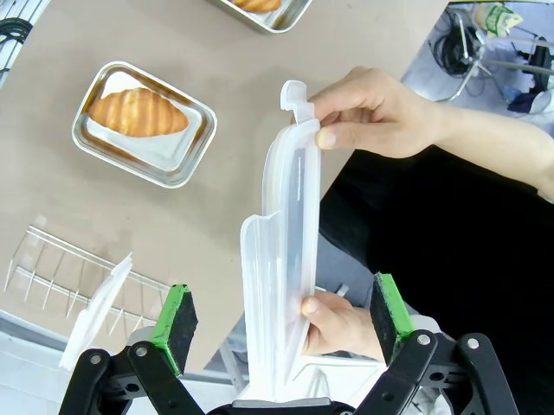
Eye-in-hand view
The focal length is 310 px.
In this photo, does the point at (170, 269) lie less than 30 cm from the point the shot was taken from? no
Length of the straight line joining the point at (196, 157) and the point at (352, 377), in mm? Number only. 942
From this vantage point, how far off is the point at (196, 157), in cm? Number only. 43.7
